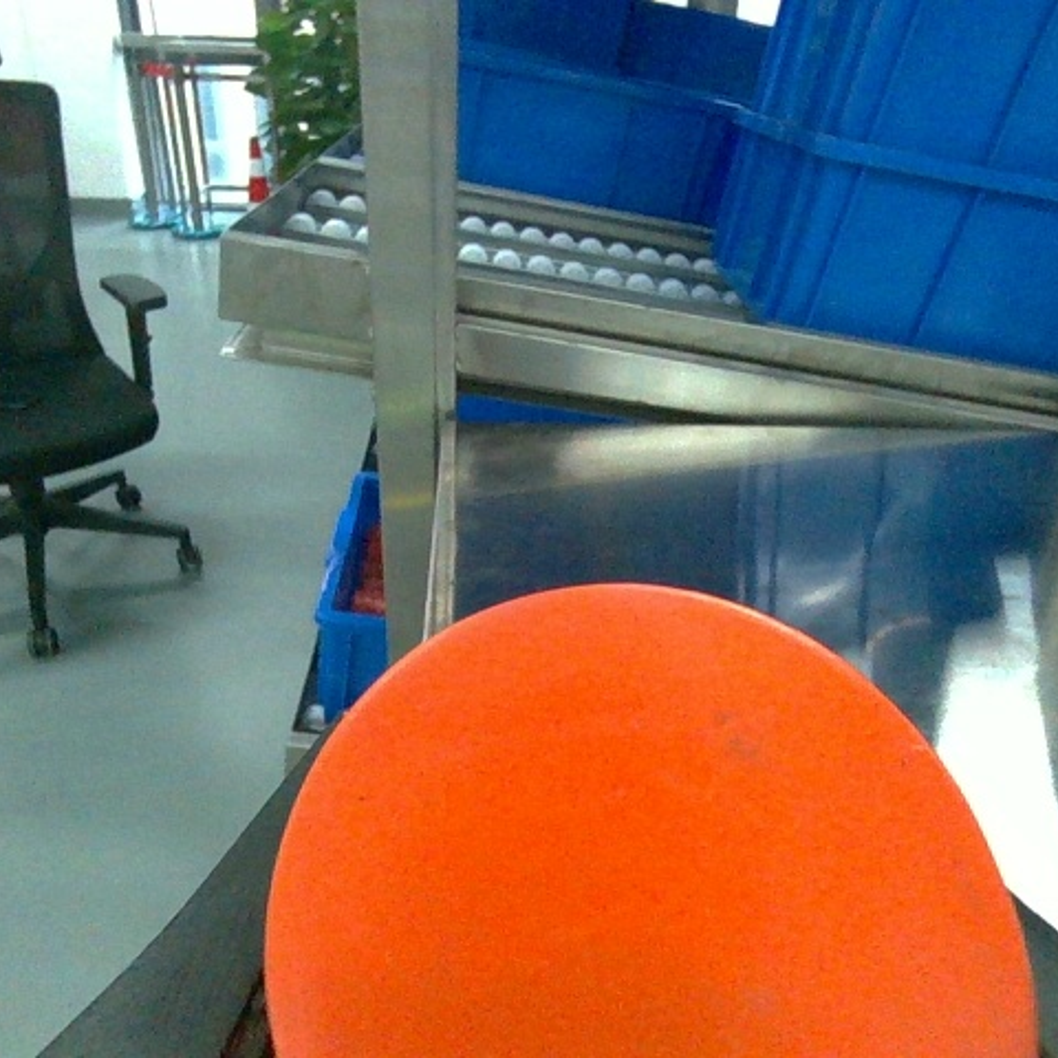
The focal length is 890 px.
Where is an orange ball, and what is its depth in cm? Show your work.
Pixel: (620, 821)
Edge pixels: (292, 821), (975, 821)
Size in pixels = 975 - 292 = 683 px
Physical size ≈ 5.2 cm
Distance = focal length × physical size / size in pixels = 890 × 5.2 / 683 = 6.8 cm
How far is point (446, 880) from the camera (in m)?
0.063
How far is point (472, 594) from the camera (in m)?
0.500
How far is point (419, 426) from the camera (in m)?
0.732
